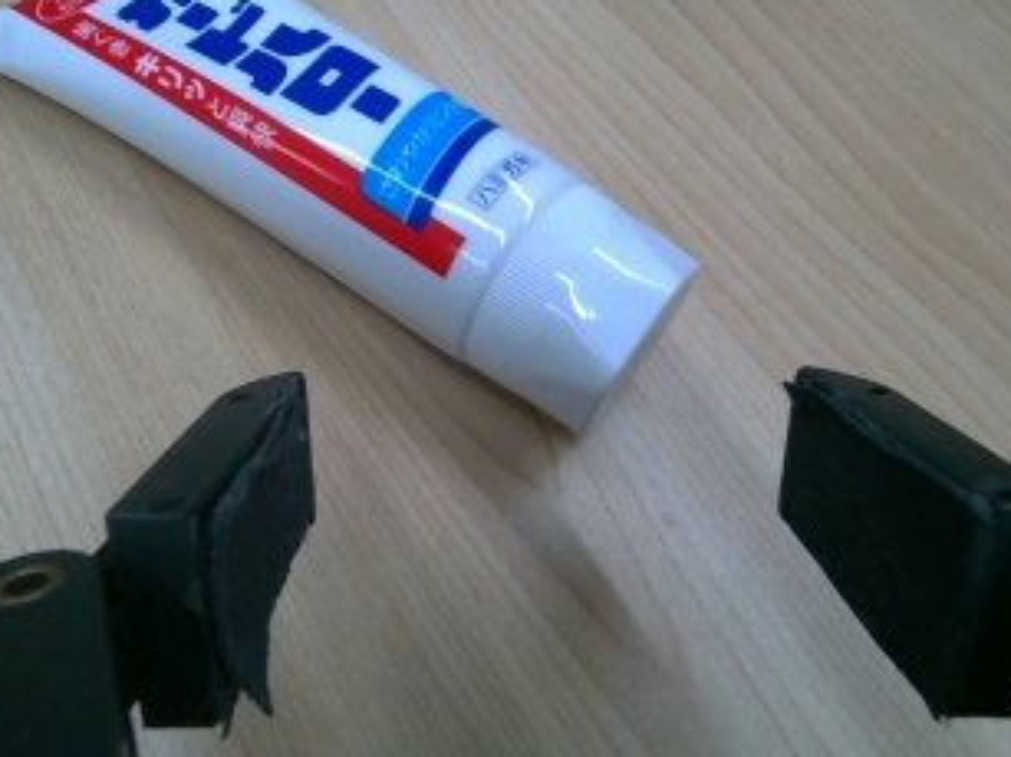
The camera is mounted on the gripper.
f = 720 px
Question: Does the white ribbed cap at 594,274 have a width larger than 3.8cm? Reply YES or NO.
Answer: NO

Question: Give me the range from the camera to the white ribbed cap at 594,274. Roughly is fine.
Answer: 11cm

Question: How much distance separates the camera from the white toothpaste tube at 182,54? Roughly is fine.
Answer: 14cm

